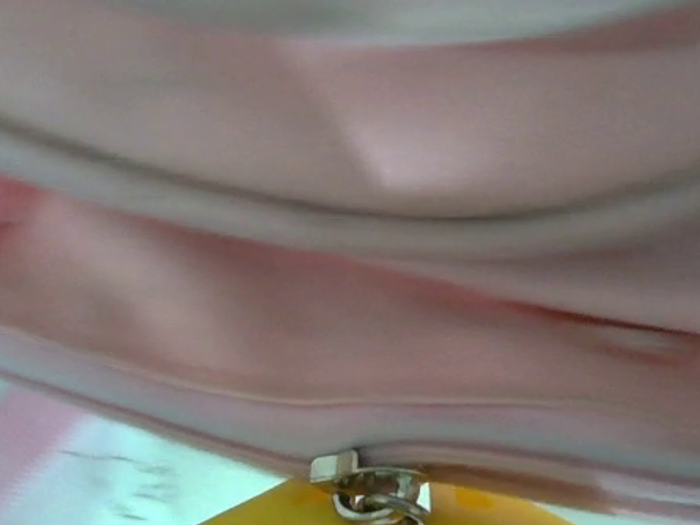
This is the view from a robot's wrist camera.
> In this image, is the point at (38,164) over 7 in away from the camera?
No
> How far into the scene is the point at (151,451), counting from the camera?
It's about 5.5 in away.
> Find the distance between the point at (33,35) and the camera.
Looks like 5.2 in.
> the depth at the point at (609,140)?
Estimated at 4.0 in.
